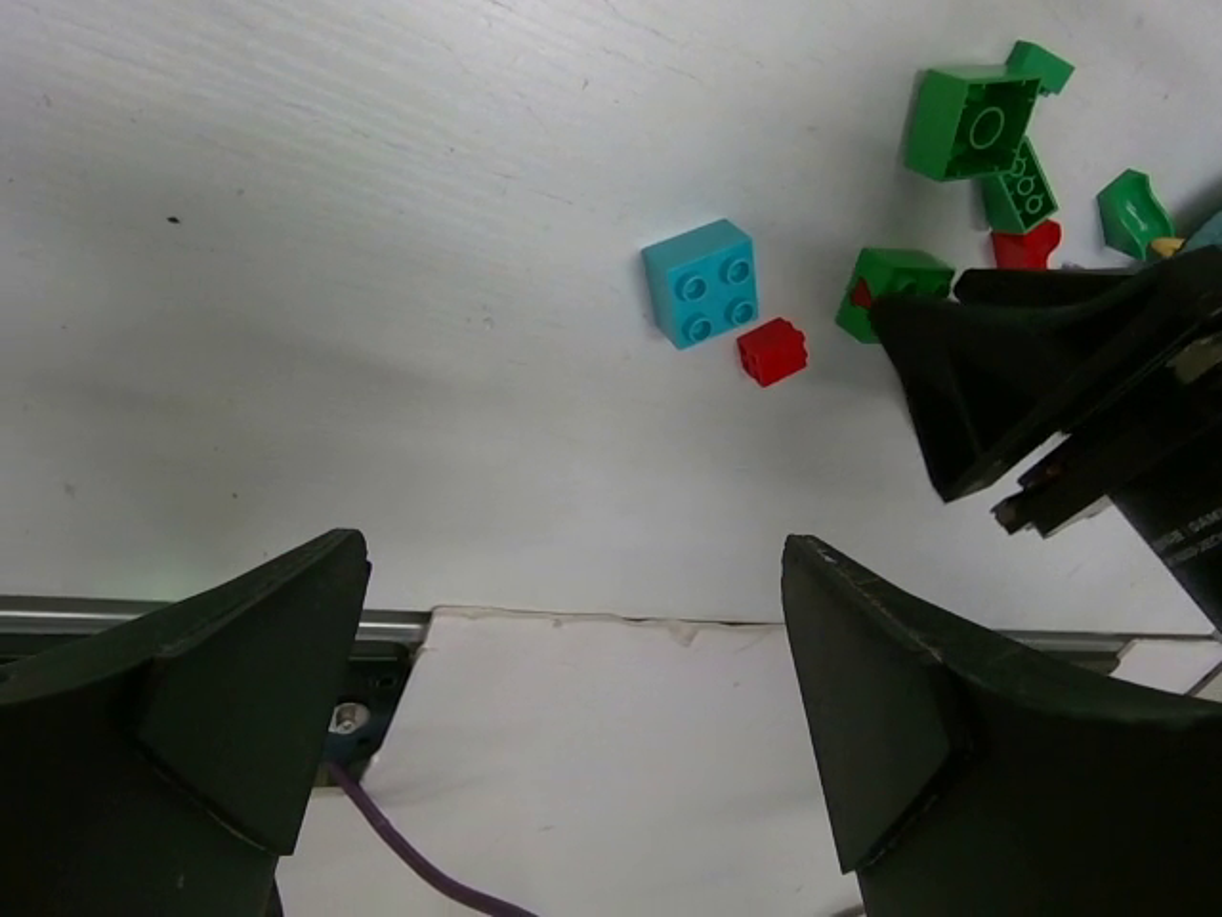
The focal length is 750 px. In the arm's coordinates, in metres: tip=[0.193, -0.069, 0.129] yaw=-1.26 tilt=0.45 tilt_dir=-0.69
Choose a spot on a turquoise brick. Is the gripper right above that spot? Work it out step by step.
Turquoise brick: pixel (701, 272)
Where the gripper would land: (439, 307)
Offset right in the image ≈ 0.082 m
Offset up in the image ≈ 0.007 m
Image right, in the arm's axes = (cos(yaw), sin(yaw)) = (cos(-1.26), sin(-1.26)) = (0.306, -0.952)
Image up, in the arm's axes = (-sin(yaw), cos(yaw)) = (0.952, 0.306)
Move = offset right × image right + offset up × image up = 0.082 × (0.306, -0.952) + 0.007 × (0.952, 0.306) = (0.032, -0.076) m
New position = tip + move = (0.193, -0.069) + (0.032, -0.076) = (0.225, -0.145) m
Distance to move = √(0.032² + (-0.076)²) = 0.082 m
Lined up (within 0.02 m)? 0.082 ≥ 0.02, so no
